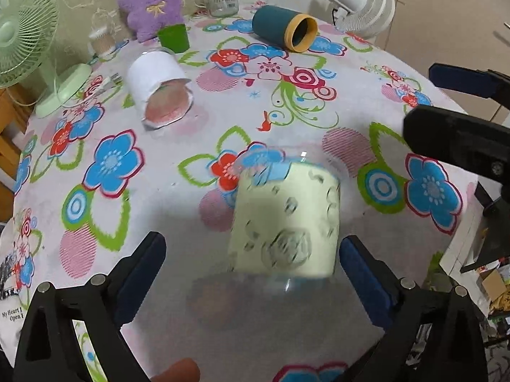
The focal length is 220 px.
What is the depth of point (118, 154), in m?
0.218
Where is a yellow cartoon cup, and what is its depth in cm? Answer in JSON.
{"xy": [287, 205], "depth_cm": 10.6}
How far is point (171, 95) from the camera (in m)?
0.212
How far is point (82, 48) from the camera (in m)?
0.373
